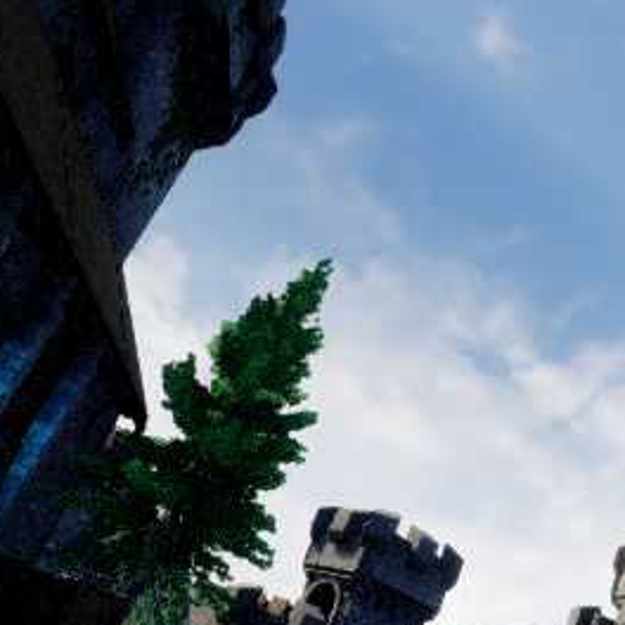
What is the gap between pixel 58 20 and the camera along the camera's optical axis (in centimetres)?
1781

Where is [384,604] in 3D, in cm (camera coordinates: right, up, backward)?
(384, -1522, -3780)

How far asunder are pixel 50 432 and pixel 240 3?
15143 millimetres

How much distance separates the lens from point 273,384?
19888 mm

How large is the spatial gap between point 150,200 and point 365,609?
22697mm

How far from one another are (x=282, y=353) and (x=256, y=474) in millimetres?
3281

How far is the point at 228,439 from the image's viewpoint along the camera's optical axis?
18.2 meters

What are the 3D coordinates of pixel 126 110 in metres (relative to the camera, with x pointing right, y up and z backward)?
(-4.38, 4.92, -21.05)

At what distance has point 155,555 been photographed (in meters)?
17.5

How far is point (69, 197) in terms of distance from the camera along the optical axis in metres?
14.4

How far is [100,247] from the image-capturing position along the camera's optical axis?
704 inches

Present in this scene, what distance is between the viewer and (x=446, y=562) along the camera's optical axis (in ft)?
130

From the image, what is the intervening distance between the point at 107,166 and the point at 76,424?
7.56 m

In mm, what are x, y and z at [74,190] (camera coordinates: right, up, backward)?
(-4128, 2098, -15284)

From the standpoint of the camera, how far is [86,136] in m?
20.5

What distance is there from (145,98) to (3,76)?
1312 centimetres

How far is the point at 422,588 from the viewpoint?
3859 centimetres
